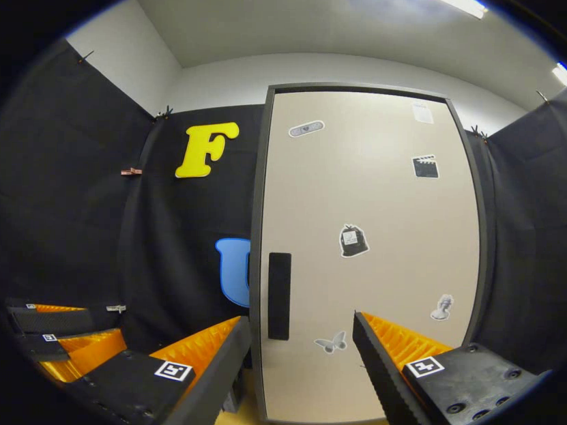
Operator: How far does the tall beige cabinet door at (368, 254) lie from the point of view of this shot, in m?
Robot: About 0.283 meters
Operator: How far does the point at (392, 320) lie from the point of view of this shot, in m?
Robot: About 0.256 meters
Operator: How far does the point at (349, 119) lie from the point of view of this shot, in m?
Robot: About 0.329 meters
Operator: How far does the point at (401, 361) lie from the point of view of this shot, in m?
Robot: About 0.066 meters
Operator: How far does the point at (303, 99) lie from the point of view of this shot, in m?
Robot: About 0.356 meters
